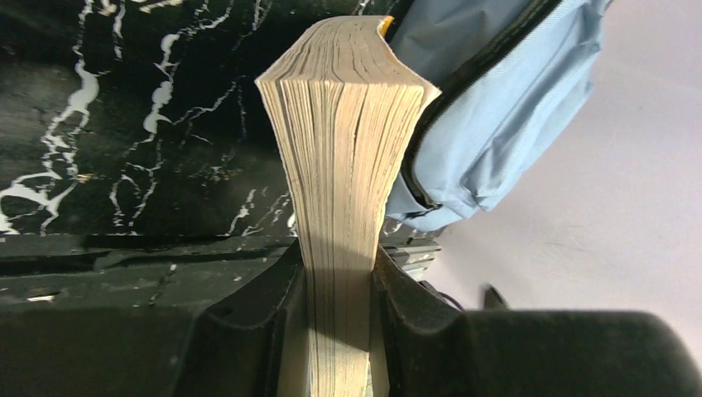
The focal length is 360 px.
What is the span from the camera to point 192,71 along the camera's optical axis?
18.5 centimetres

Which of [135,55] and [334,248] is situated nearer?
[334,248]

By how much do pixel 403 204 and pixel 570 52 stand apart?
24.4cm

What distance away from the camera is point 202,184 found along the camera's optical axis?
0.234 meters

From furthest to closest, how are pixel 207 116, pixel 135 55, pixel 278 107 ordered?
pixel 207 116 > pixel 135 55 > pixel 278 107

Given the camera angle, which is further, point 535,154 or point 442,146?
point 535,154

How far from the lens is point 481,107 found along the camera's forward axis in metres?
0.285

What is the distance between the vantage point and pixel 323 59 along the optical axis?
98 millimetres

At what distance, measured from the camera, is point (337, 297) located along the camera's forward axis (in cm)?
10.7

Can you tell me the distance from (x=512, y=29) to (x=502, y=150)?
7.39 inches

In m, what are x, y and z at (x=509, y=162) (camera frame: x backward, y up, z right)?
(-0.397, 0.044, 0.184)

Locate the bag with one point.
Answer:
(497, 107)

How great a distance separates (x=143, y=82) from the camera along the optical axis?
0.171 meters

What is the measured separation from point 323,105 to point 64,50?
13.1cm

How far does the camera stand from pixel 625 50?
2.242 ft

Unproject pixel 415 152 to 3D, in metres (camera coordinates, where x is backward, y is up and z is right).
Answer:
(-0.290, 0.040, 0.057)

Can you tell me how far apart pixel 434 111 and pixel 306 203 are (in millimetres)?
195

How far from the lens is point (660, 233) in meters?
0.637
